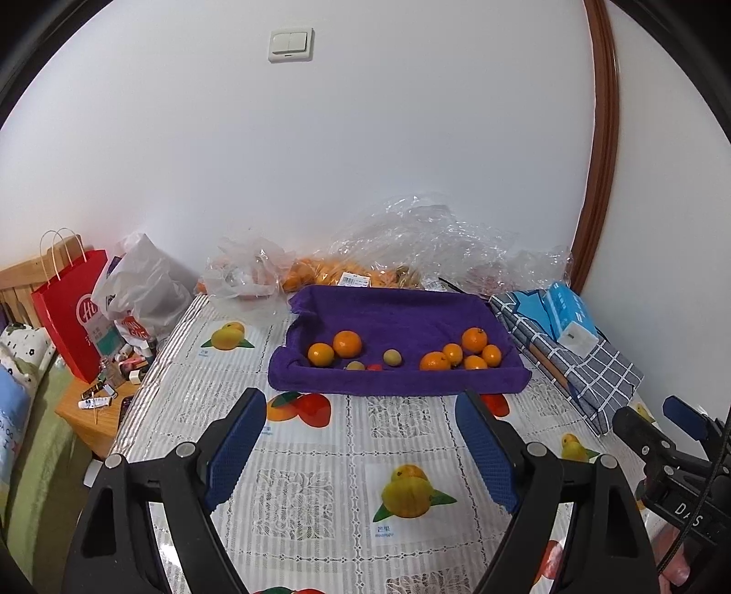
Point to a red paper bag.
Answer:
(69, 315)

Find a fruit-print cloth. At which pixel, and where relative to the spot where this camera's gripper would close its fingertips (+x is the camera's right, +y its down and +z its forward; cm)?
(320, 480), offset (-4.1, 13.2, 12.0)

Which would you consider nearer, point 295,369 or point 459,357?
point 295,369

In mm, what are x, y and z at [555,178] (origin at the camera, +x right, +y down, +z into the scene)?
(502, -360, 532)

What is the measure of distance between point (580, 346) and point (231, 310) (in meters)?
0.654

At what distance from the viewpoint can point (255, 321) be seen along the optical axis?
0.454m

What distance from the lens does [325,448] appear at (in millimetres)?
285

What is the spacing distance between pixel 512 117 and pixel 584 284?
1.679ft

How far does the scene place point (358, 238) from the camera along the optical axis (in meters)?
0.591

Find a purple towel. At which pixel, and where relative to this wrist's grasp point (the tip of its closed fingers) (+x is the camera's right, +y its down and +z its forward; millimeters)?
[402, 315], offset (75, -37, 371)

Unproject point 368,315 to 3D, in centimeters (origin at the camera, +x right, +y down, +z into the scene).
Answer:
(1.3, -0.4, 49.2)

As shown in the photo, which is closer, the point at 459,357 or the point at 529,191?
the point at 459,357

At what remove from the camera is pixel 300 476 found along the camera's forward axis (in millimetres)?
252

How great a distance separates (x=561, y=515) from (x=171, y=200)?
90.3cm

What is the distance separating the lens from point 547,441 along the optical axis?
29.0cm

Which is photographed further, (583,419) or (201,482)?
(583,419)

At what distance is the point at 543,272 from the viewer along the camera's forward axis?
619mm

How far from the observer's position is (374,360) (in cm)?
40.1

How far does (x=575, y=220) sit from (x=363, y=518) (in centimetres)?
85.6

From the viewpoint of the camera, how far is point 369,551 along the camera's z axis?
0.620 feet
